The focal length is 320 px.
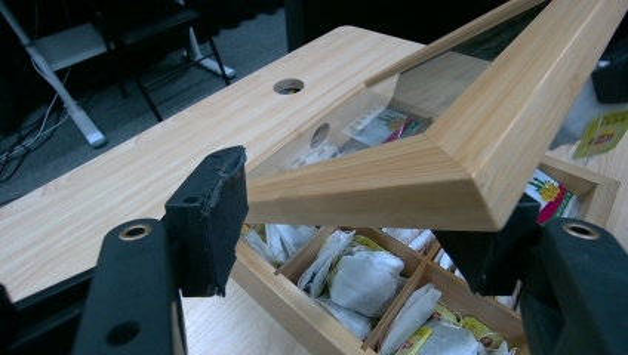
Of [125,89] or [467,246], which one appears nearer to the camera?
[467,246]

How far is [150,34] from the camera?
132.3 cm

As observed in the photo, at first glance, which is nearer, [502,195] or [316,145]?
[502,195]

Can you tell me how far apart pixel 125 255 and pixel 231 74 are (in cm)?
192.7

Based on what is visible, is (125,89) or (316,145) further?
(125,89)

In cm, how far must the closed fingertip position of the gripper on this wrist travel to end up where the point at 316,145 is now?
19.1

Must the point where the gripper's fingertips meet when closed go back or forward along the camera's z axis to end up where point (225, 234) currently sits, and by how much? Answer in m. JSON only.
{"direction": "back", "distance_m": 0.024}

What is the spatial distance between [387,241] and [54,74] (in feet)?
6.205

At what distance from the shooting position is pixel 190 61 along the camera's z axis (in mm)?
2010

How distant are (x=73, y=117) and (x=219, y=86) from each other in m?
0.742

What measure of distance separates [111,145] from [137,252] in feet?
5.540

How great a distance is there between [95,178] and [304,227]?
296 millimetres

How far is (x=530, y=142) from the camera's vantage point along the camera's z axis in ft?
0.250

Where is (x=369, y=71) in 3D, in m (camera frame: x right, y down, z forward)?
(0.094, -0.174, 0.530)

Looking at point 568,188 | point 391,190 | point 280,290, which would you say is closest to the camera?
point 391,190

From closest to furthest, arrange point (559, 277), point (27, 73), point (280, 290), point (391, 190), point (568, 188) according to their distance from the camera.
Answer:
1. point (559, 277)
2. point (391, 190)
3. point (280, 290)
4. point (568, 188)
5. point (27, 73)

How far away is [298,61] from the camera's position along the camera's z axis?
570 millimetres

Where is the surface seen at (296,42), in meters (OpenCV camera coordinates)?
(-0.065, -0.566, 1.342)

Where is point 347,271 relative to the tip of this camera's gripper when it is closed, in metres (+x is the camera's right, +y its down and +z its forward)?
(0.012, 0.056, 0.099)

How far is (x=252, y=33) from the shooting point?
2346 millimetres

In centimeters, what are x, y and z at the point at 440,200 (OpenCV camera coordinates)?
(2.9, 0.5, 7.3)

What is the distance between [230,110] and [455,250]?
433mm

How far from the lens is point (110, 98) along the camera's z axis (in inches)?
70.40

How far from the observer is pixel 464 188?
0.067m

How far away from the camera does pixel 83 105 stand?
1748 mm

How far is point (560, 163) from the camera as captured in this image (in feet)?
0.841

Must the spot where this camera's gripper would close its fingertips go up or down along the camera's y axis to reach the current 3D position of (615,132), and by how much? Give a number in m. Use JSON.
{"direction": "up", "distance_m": 0.031}
